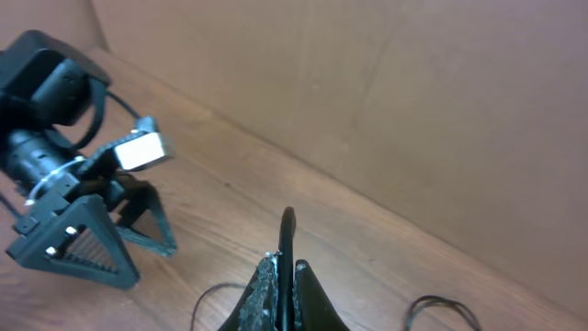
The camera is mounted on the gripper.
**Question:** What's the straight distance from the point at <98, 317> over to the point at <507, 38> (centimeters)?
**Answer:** 75.2cm

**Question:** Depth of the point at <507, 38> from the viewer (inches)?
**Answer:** 15.0in

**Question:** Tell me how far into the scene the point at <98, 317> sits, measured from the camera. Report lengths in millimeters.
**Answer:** 503mm

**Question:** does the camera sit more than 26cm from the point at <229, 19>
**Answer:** yep

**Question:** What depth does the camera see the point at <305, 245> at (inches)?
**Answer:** 24.6in

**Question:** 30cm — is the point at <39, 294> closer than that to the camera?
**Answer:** nope

